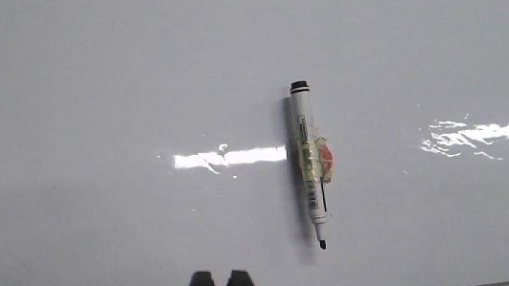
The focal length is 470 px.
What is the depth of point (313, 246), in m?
0.398
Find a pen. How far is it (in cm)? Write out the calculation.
Pixel: (301, 101)
Opposite edges: (297, 81), (323, 248)
Apparent size = √((323 - 297)² + (248 - 81)²) = 169 px
Real size ≈ 13.5 cm
Depth = focal length × real size / apparent size = 470 × 13.5 / 169 = 37.5 cm
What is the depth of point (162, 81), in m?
0.381
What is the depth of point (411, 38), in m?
0.411
